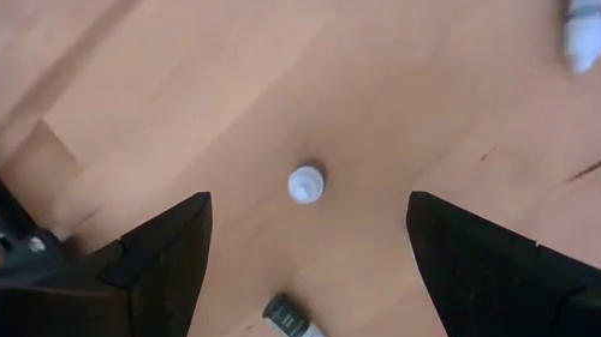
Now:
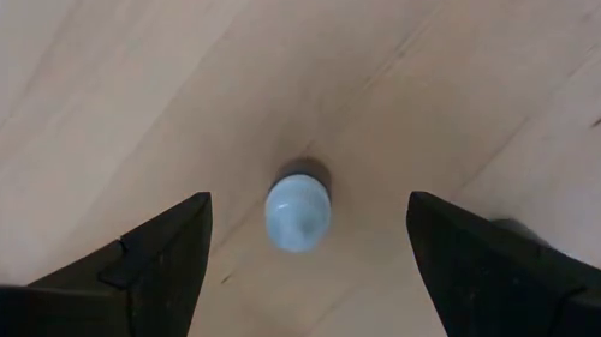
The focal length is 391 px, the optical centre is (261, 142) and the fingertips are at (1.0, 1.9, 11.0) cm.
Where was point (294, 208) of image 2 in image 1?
[303, 183]
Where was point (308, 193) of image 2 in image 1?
[312, 178]
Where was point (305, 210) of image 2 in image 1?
[309, 184]
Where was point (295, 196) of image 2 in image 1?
[305, 179]
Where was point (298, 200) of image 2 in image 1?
[307, 182]
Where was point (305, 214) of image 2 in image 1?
[309, 186]
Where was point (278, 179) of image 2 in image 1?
[296, 168]
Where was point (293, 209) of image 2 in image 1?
[303, 183]
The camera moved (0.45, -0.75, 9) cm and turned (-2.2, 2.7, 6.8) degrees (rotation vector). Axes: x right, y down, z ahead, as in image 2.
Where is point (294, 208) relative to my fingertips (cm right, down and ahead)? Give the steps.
In image 1: (303, 183)
Lens distortion: small
With the camera's turn undone = (303, 183) rotated by (2.2, -2.7, -6.8) degrees = (288, 164)
Parallax in y = 164 - 208 = -44 px
Pixels from centre = 164 - 142 = 22 px
Depth = (focal length * move down - pixels from centre * move ahead) / parallax = (391 * (-0.75) - 22 * 9) / (-44) = (-293.25 - 198) / (-44) = -491.25 / (-44) = 11.2 cm
Right of the camera = (x - centre x) * depth / focal length = (294 - 261) * 11.2 / 391 = 0.9 cm
Down from the camera = (y - centre y) * depth / focal length = (208 - 142) * 11.2 / 391 = 1.9 cm
Offset = (right, down, depth) - fingertips = (0.9, 1.9, 11.2) - (1.0, 1.9, 11.0) = (-0.1, 0.0, 0.2) cm
Between the fingers? yes
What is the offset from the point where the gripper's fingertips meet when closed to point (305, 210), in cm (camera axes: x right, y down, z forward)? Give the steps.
In image 1: (309, 184)
Lens distortion: small
With the camera's turn undone = (309, 184) rotated by (2.2, -2.7, -6.8) degrees = (294, 164)
Parallax in y = 164 - 210 = -46 px
Pixels from centre = 164 - 142 = 22 px
Depth = (focal length * move down - pixels from centre * move ahead) / parallax = (391 * (-0.75) - 22 * 9) / (-46) = (-293.25 - 198) / (-46) = -491.25 / (-46) = 10.7 cm
Right of the camera = (x - centre x) * depth / focal length = (305 - 261) * 10.7 / 391 = 1.2 cm
Down from the camera = (y - centre y) * depth / focal length = (210 - 142) * 10.7 / 391 = 1.9 cm
Offset = (right, down, depth) - fingertips = (1.2, 1.9, 10.7) - (1.0, 1.9, 11.0) = (0.2, 0.0, -0.3) cm
Between the fingers? yes
